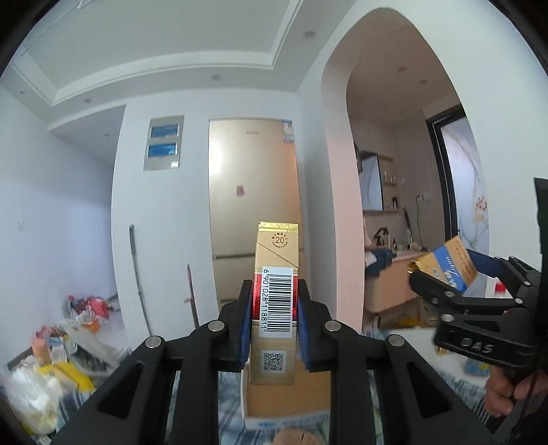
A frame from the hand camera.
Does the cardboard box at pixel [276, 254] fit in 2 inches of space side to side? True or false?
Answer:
true
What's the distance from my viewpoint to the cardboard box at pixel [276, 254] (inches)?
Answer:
I'd estimate 4.2 inches.
